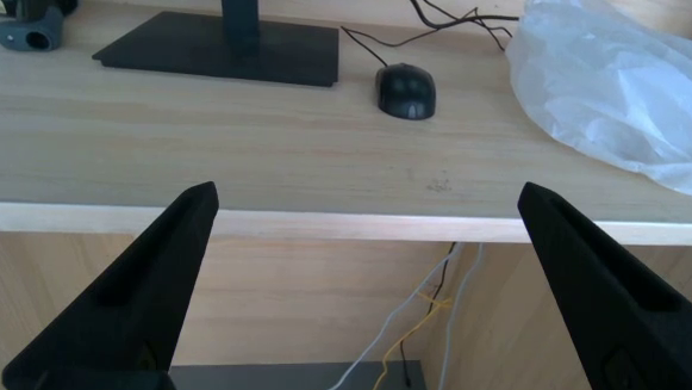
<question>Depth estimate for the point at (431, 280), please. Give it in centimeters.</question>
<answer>Looks like 93.8 centimeters.</answer>
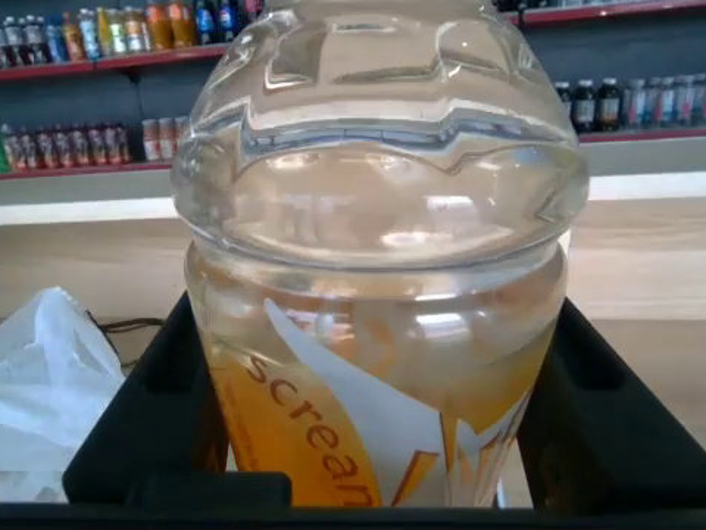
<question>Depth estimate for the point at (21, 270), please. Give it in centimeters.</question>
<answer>Looks like 53.5 centimeters.</answer>
